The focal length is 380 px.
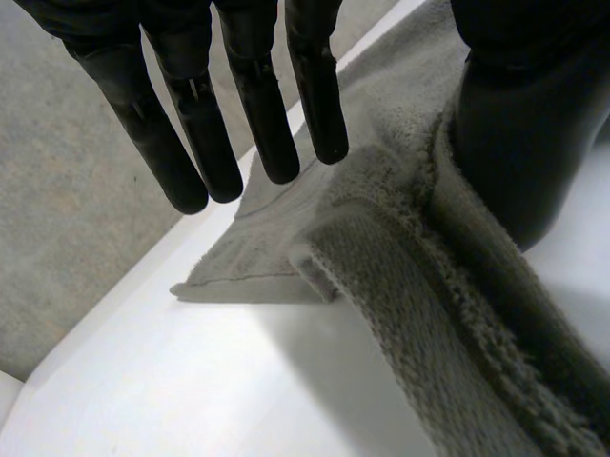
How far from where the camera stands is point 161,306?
17.03 inches

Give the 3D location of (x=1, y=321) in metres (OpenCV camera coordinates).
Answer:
(-0.470, 0.139, 0.573)

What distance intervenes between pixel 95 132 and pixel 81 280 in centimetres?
24.0

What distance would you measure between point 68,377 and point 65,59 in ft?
1.48

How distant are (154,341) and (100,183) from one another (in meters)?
0.34

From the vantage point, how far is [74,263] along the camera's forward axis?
0.60 m

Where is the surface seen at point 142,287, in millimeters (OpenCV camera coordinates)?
(-229, 78, 523)

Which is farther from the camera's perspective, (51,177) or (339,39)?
(339,39)

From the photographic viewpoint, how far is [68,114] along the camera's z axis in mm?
565

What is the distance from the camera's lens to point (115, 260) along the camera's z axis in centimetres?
62.7

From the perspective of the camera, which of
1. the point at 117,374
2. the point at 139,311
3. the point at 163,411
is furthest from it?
the point at 139,311

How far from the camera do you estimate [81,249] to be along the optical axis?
0.60 meters

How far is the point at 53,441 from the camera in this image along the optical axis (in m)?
0.36

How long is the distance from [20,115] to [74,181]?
11.3 centimetres

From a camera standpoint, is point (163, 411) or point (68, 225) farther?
point (68, 225)

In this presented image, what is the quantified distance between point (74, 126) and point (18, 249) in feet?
0.68

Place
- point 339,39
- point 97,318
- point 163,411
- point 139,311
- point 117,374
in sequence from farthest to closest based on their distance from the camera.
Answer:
point 339,39 → point 97,318 → point 139,311 → point 117,374 → point 163,411

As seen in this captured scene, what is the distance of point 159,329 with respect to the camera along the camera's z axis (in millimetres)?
392

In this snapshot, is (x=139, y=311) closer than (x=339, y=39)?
Yes

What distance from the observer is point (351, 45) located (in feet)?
2.43

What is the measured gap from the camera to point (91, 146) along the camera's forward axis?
0.58m

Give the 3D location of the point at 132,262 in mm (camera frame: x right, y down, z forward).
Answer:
(-297, 52, 636)

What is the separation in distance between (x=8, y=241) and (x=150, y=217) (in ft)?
0.67
